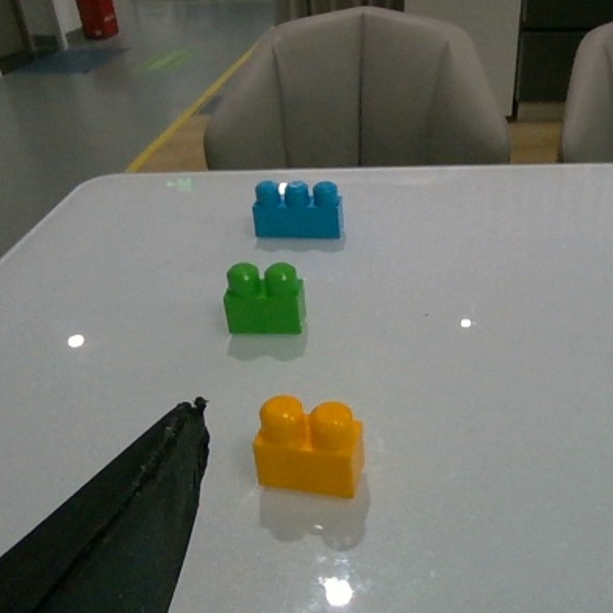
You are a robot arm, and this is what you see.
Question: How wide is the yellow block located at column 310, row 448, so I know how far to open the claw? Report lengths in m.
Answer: Close to 0.067 m.

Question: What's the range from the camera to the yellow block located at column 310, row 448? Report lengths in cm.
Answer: 38.1 cm from the camera.

